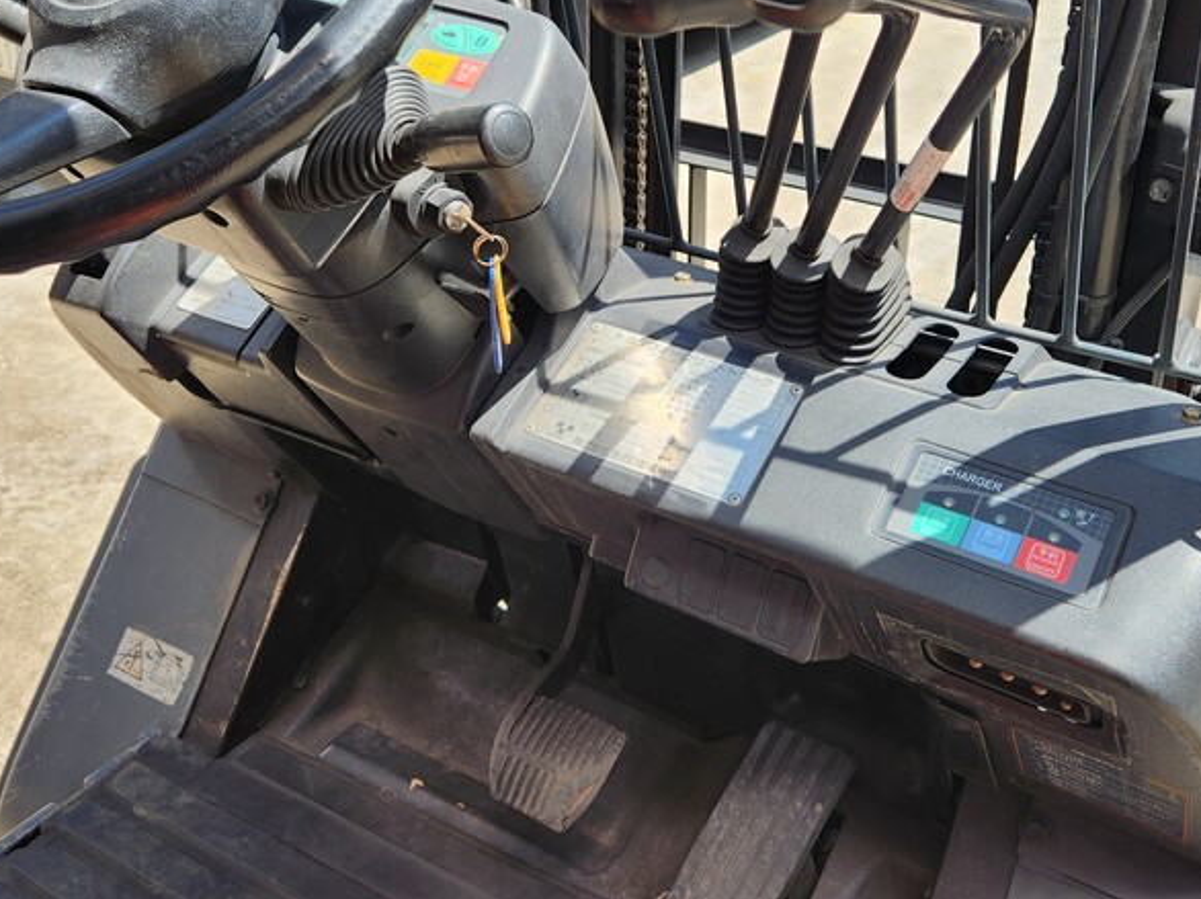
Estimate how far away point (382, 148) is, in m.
0.662
